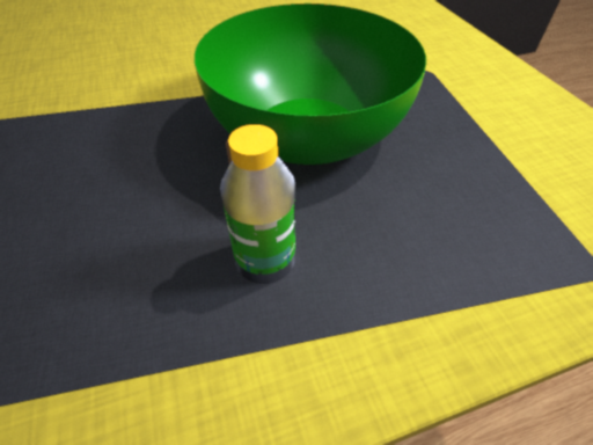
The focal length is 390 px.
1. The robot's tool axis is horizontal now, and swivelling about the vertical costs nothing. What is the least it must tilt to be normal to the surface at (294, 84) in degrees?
50°
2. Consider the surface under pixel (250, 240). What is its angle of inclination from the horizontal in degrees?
90°
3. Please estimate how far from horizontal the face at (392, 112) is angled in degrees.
86°
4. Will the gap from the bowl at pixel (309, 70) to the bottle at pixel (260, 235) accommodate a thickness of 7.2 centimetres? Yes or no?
no
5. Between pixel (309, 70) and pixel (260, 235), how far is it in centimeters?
30.9 centimetres
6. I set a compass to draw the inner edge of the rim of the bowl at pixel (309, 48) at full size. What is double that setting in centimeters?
22.8 centimetres
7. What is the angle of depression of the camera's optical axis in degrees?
50°
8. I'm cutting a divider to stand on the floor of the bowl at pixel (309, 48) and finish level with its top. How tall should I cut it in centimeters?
9.5 centimetres
